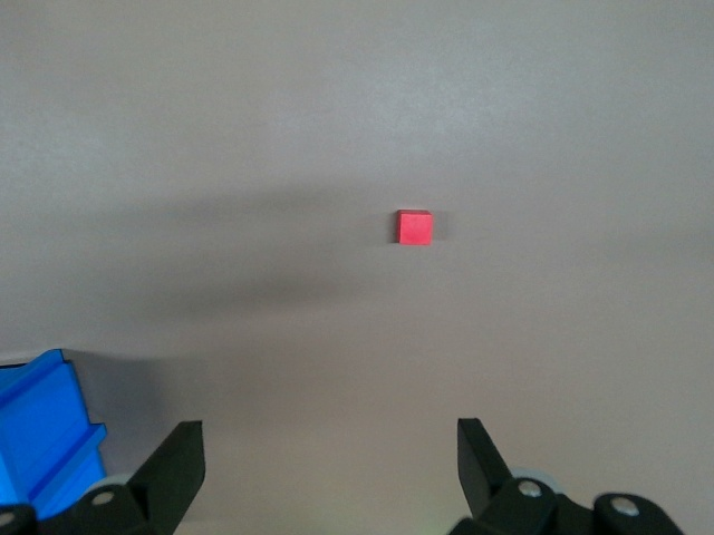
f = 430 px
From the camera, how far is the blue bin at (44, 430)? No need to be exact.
50 centimeters.

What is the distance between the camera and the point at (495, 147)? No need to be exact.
50 centimeters.

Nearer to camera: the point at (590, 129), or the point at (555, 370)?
The point at (590, 129).

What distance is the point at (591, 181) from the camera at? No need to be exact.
51 centimeters.

